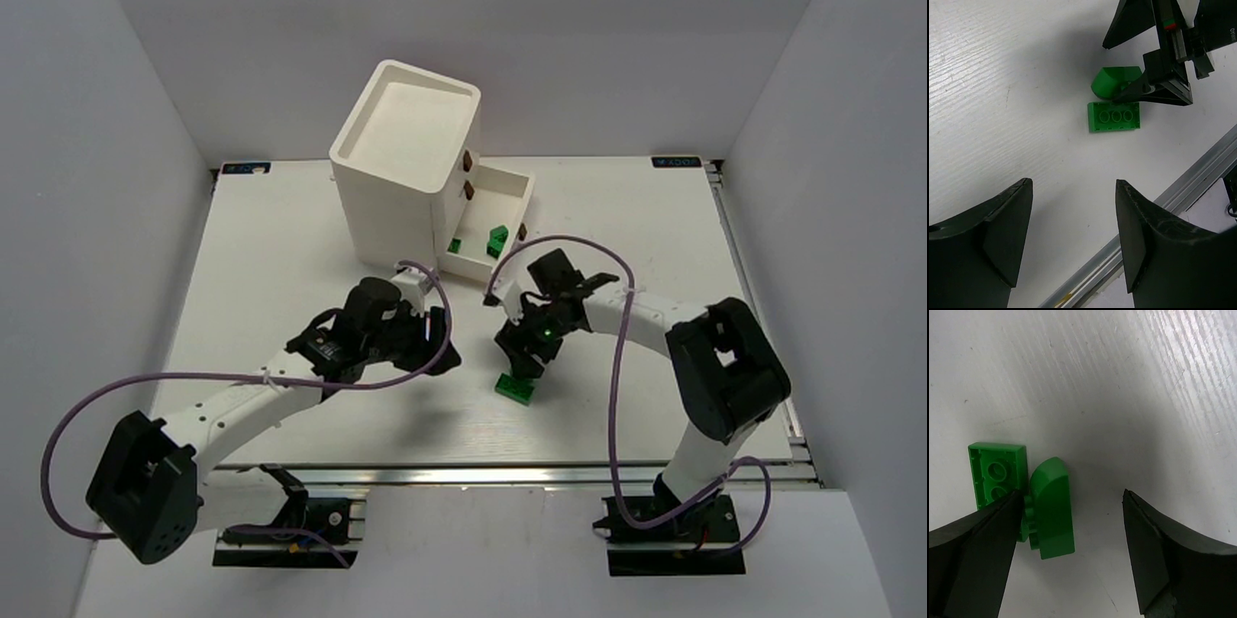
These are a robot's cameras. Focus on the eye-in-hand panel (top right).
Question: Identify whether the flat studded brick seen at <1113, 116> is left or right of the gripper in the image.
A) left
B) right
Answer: B) right

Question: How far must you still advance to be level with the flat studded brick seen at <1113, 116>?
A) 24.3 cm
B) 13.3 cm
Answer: B) 13.3 cm

